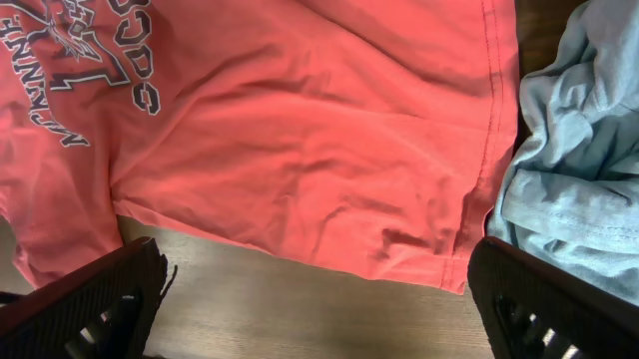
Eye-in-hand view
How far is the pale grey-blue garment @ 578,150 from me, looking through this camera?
approximately 21.5 centimeters
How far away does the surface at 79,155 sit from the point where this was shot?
approximately 37.2 centimeters
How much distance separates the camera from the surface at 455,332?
approximately 28.8 centimeters
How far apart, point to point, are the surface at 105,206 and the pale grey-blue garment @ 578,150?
approximately 45.4 centimeters
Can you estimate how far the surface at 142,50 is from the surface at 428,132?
approximately 28.6 centimeters
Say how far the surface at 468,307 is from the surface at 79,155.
approximately 44.1 centimeters
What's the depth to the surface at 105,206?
approximately 37.5 centimeters
